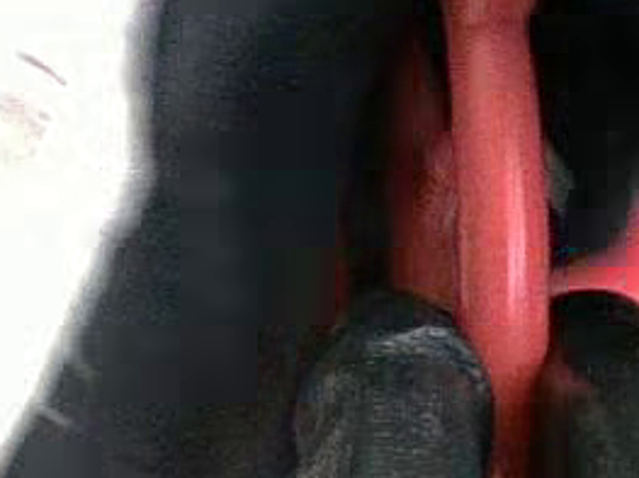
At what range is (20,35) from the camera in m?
1.06

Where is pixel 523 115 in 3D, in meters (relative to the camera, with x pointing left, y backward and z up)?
(-0.019, -0.090, 0.011)

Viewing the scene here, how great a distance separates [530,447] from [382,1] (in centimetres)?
4.6

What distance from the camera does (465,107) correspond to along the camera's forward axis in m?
0.09

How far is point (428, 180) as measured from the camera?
10.7cm

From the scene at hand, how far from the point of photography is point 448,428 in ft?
0.23

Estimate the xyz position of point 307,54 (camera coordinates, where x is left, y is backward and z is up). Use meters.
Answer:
(0.001, -0.101, 0.019)

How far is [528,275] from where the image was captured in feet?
0.29

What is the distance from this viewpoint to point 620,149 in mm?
102

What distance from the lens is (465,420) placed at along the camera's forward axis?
7.2 centimetres

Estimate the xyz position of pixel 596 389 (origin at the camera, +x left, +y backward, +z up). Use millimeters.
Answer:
(-21, -72, -11)

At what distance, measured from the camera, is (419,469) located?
0.211 ft

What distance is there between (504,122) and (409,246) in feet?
0.08

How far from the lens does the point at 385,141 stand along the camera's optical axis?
0.11 m
